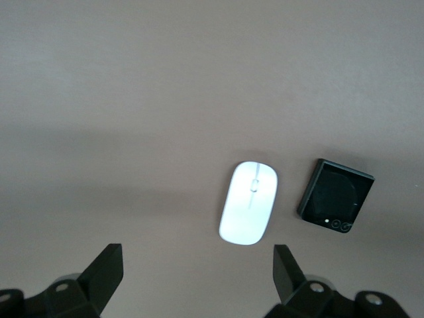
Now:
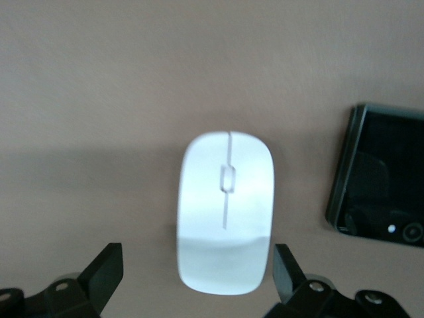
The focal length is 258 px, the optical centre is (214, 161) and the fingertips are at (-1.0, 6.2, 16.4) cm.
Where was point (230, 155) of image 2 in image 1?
[257, 174]
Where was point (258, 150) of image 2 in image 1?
[271, 174]
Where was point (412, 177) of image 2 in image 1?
[339, 198]
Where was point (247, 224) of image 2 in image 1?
[260, 208]
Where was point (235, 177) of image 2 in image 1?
[258, 185]
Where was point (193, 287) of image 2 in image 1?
[224, 237]
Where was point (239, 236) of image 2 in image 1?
[255, 213]
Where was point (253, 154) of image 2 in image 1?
[268, 175]
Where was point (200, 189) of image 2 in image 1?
[240, 188]
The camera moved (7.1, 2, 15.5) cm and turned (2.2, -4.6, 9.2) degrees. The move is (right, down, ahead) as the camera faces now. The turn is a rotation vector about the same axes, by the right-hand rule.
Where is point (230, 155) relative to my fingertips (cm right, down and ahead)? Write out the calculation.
Same point in image 1: (257, 174)
Lens distortion: small
Without the rotation = (257, 174) rotated by (-2.2, 4.6, -9.2) degrees = (281, 175)
Disparity in x = 281 - 230 = 51 px
Pixels from centre = 281 - 214 = 67 px
Depth = (focal length * move right - pixels from centre * move ahead) / disparity = (258 * 7.1 - 67 * 15.5) / 51 = (1831.8 - 1038.5) / 51 = 793.3 / 51 = 15.6 cm
Right of the camera = (x - centre x) * depth / focal length = (230 - 214) * 15.6 / 258 = 1.0 cm
Down from the camera = (y - centre y) * depth / focal length = (155 - 161) * 15.6 / 258 = -0.4 cm
From the fingertips = (right, down, depth) - fingertips = (1.0, -0.4, 15.6) - (-1.0, 6.2, 16.4) = (2.0, -6.6, -0.8) cm
Is that point where the fingertips would close? no
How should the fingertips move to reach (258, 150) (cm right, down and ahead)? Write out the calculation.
Same point in image 1: (271, 174)
Lens distortion: small
Without the rotation = (271, 174) rotated by (-2.2, 4.6, -9.2) degrees = (295, 173)
Disparity in x = 295 - 258 = 37 px
Pixels from centre = 295 - 214 = 81 px
Depth = (focal length * move right - pixels from centre * move ahead) / disparity = (258 * 7.1 - 81 * 15.5) / 37 = (1831.8 - 1255.5) / 37 = 576.3 / 37 = 15.6 cm
Right of the camera = (x - centre x) * depth / focal length = (258 - 214) * 15.6 / 258 = 2.7 cm
Down from the camera = (y - centre y) * depth / focal length = (150 - 161) * 15.6 / 258 = -0.7 cm
From the fingertips = (right, down, depth) - fingertips = (2.7, -0.7, 15.6) - (-1.0, 6.2, 16.4) = (3.7, -6.9, -0.8) cm
Is that point where the fingertips would close? no
